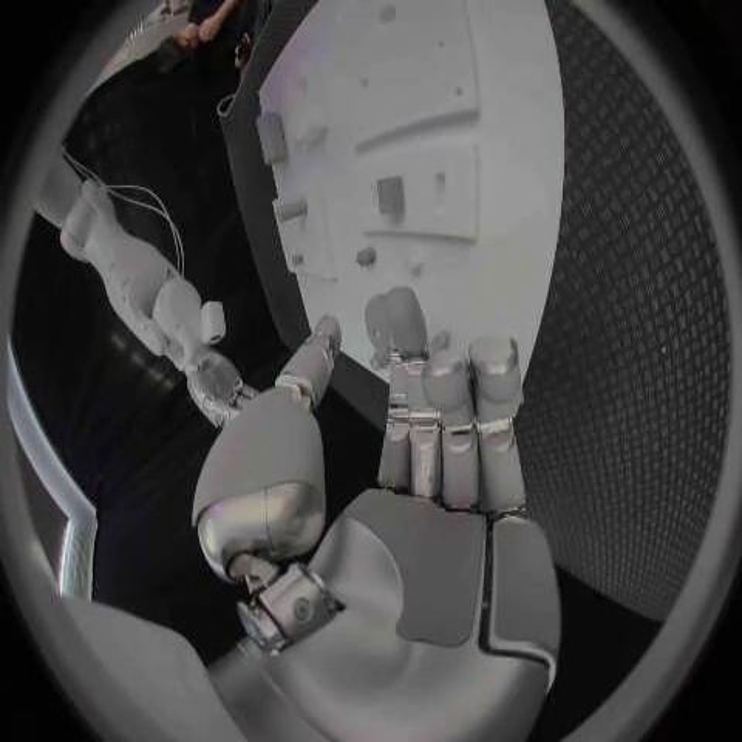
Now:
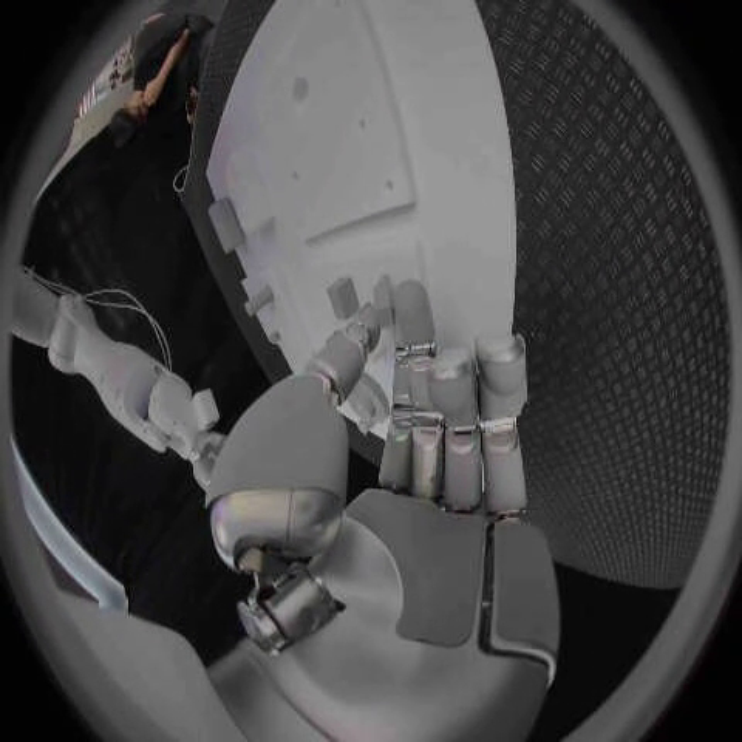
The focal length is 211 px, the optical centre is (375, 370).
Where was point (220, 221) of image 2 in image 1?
[265, 134]
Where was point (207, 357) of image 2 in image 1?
[218, 290]
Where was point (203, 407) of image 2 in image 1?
[211, 317]
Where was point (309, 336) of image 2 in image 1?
[336, 257]
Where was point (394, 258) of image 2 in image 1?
[452, 158]
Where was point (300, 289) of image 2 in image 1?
[339, 201]
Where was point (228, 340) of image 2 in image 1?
[241, 278]
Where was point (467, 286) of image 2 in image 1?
[518, 195]
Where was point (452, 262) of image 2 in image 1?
[506, 170]
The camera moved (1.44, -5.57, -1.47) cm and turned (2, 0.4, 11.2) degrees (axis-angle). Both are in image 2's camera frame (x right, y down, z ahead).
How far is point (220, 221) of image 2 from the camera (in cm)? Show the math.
Same point in image 1: (265, 134)
Lens distortion: too large to triangulate
Estimated depth ≈ 19.6 cm
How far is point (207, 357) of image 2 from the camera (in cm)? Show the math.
Same point in image 1: (218, 290)
Lens distortion: too large to triangulate
Estimated depth ≈ 58.9 cm
